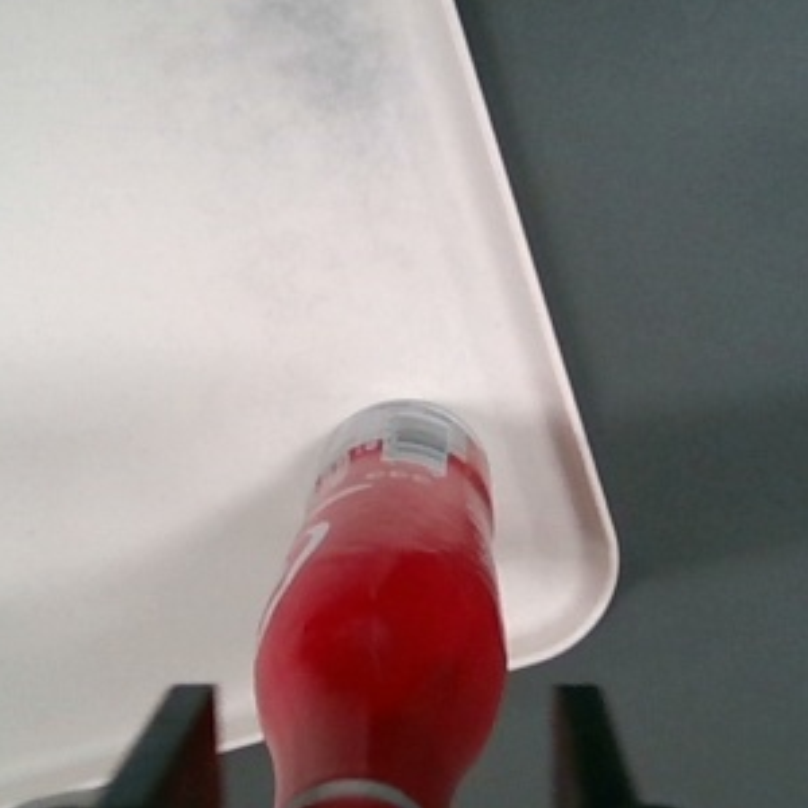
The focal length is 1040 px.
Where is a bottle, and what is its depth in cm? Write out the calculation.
Pixel: (383, 642)
Opposite edges: (260, 709), (494, 718)
Size in the image = √((494 − 260)² + (718 − 709)²) = 234 px
Physical size ≈ 4.4 cm
Distance = focal length × physical size / size in the image = 1040 × 4.4 / 234 = 19.6 cm
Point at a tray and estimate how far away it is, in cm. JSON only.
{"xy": [20, 184], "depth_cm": 28.6}
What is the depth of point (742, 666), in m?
0.320
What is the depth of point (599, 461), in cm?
30.6
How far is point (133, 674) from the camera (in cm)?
31.9
